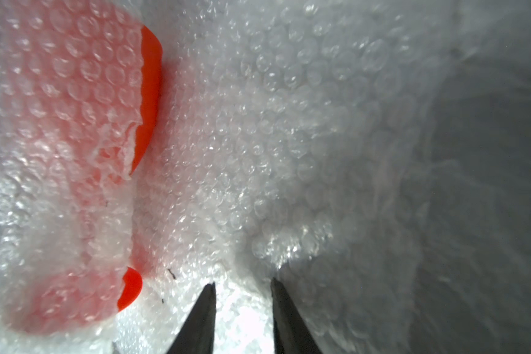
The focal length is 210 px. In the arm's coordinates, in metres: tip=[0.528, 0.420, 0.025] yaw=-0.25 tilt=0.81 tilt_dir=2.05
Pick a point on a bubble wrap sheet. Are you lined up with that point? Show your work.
Bubble wrap sheet: pixel (300, 87)
Spot straight below the gripper: (259, 291)
Offset right in the picture ~ 0.026 m
Offset up in the picture ~ 0.088 m
Picture right, in the arm's axes = (cos(yaw), sin(yaw)) = (cos(-0.25), sin(-0.25)) = (0.969, -0.247)
Picture up, in the arm's axes = (-sin(yaw), cos(yaw)) = (0.247, 0.969)
Move = offset right * picture right + offset up * picture up = 0.026 * (0.969, -0.247) + 0.088 * (0.247, 0.969) = (0.047, 0.079) m
Target = tip + move = (0.528, 0.420) + (0.047, 0.079) = (0.575, 0.499) m
Length of the move = sqrt(0.047**2 + 0.079**2) = 0.092 m
Lined up (within 0.02 m)? 0.092 >= 0.02, so no
